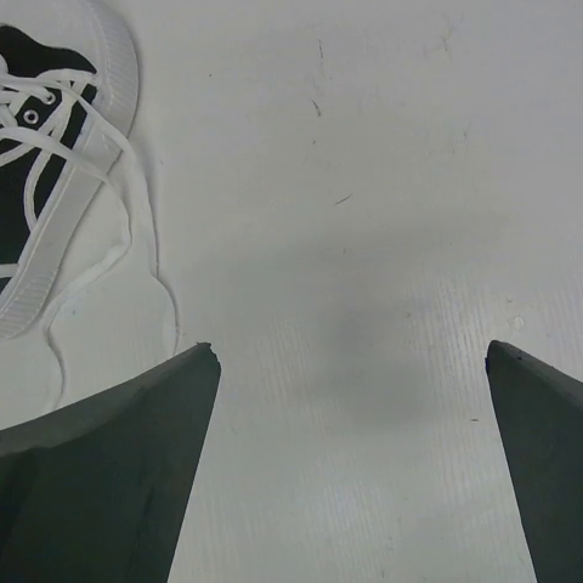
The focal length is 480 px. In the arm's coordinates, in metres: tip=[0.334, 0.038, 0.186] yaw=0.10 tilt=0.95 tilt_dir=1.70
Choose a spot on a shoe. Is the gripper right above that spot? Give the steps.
Shoe: at (54, 75)
Spot straight below the gripper: (366, 333)
Gap right in the picture ≈ -0.196 m
Gap up in the picture ≈ 0.164 m
Picture right, in the arm's axes = (cos(yaw), sin(yaw)) = (cos(0.10), sin(0.10)) = (0.995, 0.100)
Picture up, in the arm's axes = (-sin(yaw), cos(yaw)) = (-0.100, 0.995)
Move = gap right × picture right + gap up × picture up = -0.196 × (0.995, 0.100) + 0.164 × (-0.100, 0.995) = (-0.211, 0.144) m
New position = tip + move = (0.334, 0.038) + (-0.211, 0.144) = (0.123, 0.182) m
Length of the move = √((-0.211)² + 0.144²) = 0.255 m
Lined up (within 0.02 m)? 0.255 ≥ 0.02, so no
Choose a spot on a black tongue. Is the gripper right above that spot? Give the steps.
Black tongue: at (27, 57)
Spot straight below the gripper: (366, 333)
Gap right in the picture ≈ -0.224 m
Gap up in the picture ≈ 0.185 m
Picture right, in the arm's axes = (cos(yaw), sin(yaw)) = (cos(0.10), sin(0.10)) = (0.995, 0.100)
Picture up, in the arm's axes = (-sin(yaw), cos(yaw)) = (-0.100, 0.995)
Move = gap right × picture right + gap up × picture up = -0.224 × (0.995, 0.100) + 0.185 × (-0.100, 0.995) = (-0.241, 0.162) m
New position = tip + move = (0.334, 0.038) + (-0.241, 0.162) = (0.093, 0.200) m
Length of the move = √((-0.241)² + 0.162²) = 0.290 m
Lined up (within 0.02 m)? 0.290 ≥ 0.02, so no
